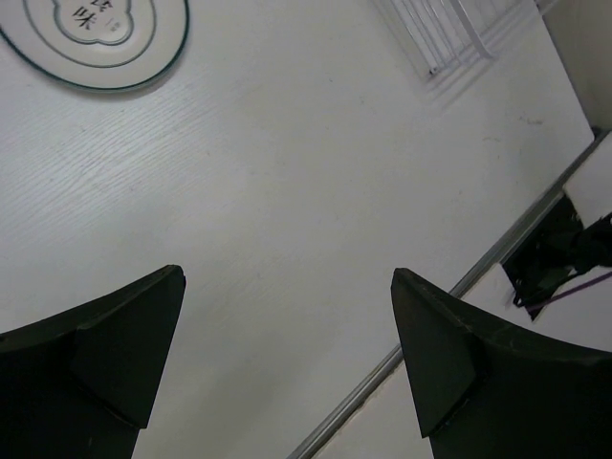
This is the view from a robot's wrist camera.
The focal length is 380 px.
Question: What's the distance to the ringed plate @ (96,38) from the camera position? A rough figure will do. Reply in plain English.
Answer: It's about 0.38 meters away.

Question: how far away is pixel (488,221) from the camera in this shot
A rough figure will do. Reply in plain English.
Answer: Approximately 0.58 meters.

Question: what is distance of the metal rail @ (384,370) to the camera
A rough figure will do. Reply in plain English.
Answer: Its depth is about 0.51 meters.

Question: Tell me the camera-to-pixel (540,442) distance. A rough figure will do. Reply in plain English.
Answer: About 0.06 meters from the camera.

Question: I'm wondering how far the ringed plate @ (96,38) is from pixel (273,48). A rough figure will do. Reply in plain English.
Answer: Looks like 0.19 meters.

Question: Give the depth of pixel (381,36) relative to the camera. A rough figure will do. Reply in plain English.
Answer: Estimated at 0.51 meters.

